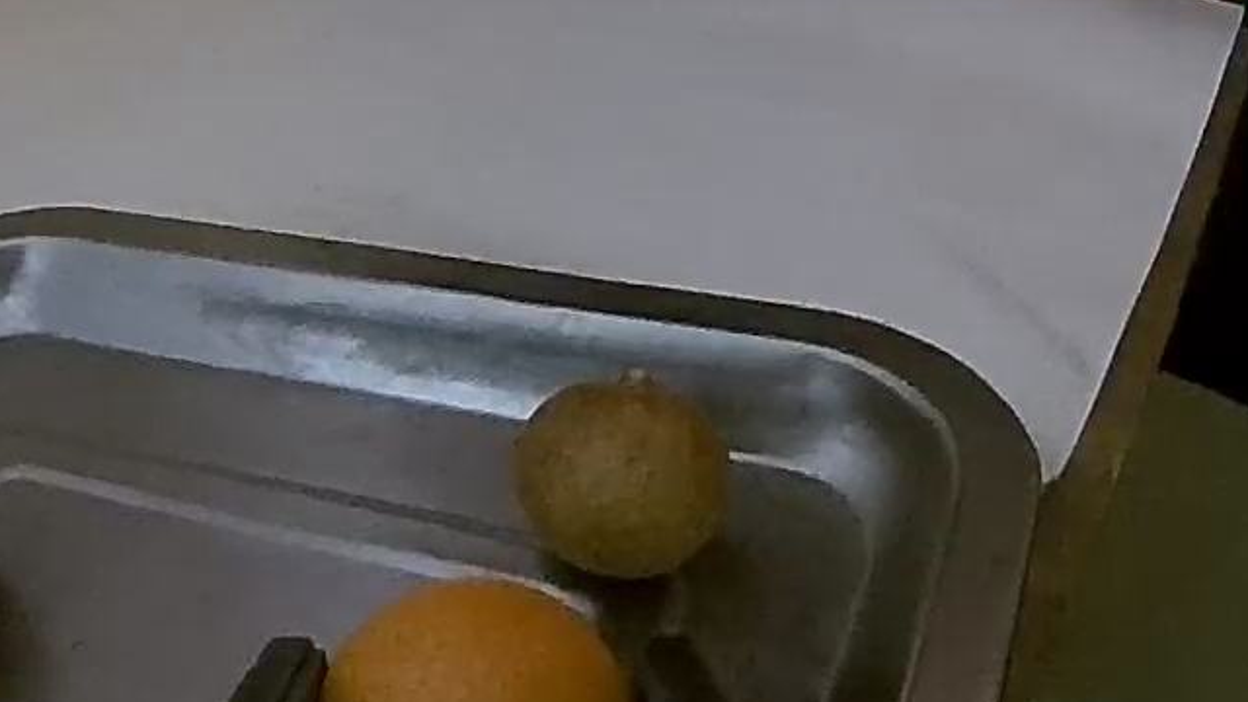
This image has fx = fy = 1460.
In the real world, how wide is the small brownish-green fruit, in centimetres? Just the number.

2.8

